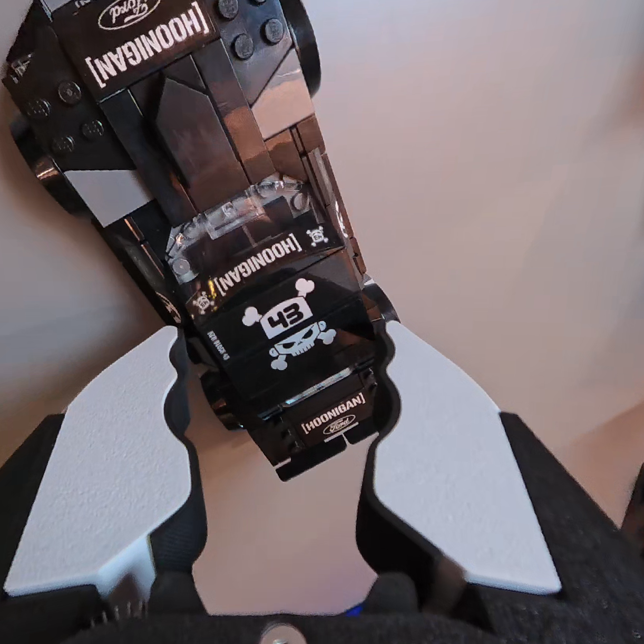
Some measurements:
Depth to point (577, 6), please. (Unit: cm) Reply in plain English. About 16.4 centimeters from the camera.
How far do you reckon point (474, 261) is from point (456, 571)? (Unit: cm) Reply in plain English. Around 15.8 centimeters.
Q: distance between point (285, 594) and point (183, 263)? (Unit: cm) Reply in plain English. I get 25.5 centimeters.
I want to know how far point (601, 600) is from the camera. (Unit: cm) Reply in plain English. The camera is 5.9 centimeters from point (601, 600).
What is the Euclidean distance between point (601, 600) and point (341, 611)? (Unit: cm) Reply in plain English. Best guess: 32.1 centimeters.
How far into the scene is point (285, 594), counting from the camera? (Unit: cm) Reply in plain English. Looks like 27.4 centimeters.
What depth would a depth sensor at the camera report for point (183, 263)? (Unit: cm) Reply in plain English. Its depth is about 12.1 centimeters.
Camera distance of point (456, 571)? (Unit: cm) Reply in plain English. Estimated at 6.1 centimeters.
